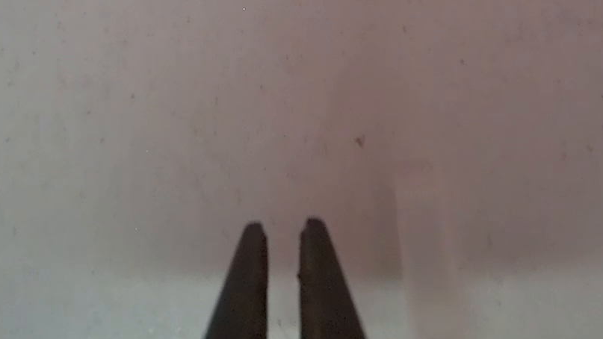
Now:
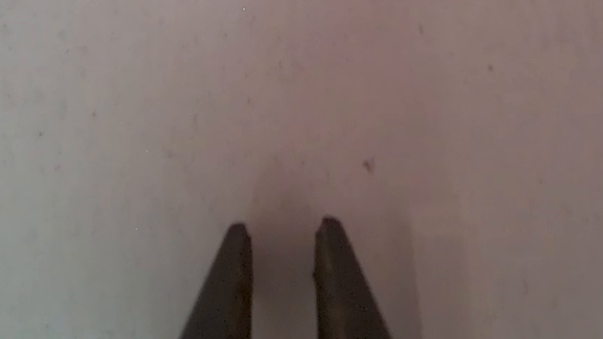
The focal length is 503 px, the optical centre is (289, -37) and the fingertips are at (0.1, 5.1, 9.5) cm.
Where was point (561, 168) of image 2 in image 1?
[520, 144]
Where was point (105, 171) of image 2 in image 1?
[142, 143]
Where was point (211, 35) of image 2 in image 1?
[230, 32]
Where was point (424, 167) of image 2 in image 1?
[406, 143]
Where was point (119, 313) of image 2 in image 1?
[152, 261]
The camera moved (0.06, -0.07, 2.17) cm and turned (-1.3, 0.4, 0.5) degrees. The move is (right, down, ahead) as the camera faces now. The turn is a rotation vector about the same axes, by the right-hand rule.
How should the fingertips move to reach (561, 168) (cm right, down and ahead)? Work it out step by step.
In image 1: (520, 144)
Lens distortion: small
Corrected for the turn = (520, 144) rotated by (1.3, -0.4, -0.5) degrees = (515, 129)
Parallax in x = 515 - 561 = -46 px
Pixels from centre = 515 - 289 = 226 px
Depth = (focal length * move right - pixels from centre * move ahead) / parallax = (503 * 0.06 - 226 * 2.17) / (-46) = (30.18 - 490.42) / (-46) = -460.24 / (-46) = 10.0 cm
Right of the camera ~ 5.4 cm
Down from the camera ~ 3.8 cm
From the fingertips = (right, down, depth) - fingertips = (5.4, 3.8, 10.0) - (0.1, 5.1, 9.5) = (5.3, -1.3, 0.5) cm
Is that point where the fingertips would close? no
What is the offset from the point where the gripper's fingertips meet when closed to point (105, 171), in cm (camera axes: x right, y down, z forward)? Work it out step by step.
In image 1: (142, 143)
Lens distortion: small
Corrected for the turn = (142, 143) rotated by (1.3, -0.4, -0.5) degrees = (141, 132)
Parallax in y = 132 - 171 = -39 px
Pixels from centre = 132 - (-37) = 169 px
Depth = (focal length * move down - pixels from centre * move ahead) / parallax = (503 * (-0.07) - 169 * 2.17) / (-39) = (-35.21 - 366.73) / (-39) = -401.94 / (-39) = 10.3 cm
Right of the camera ~ -3.8 cm
Down from the camera ~ 4.0 cm
From the fingertips = (right, down, depth) - fingertips = (-3.8, 4.0, 10.3) - (0.1, 5.1, 9.5) = (-3.9, -1.1, 0.8) cm
Is that point where the fingertips would close? maybe
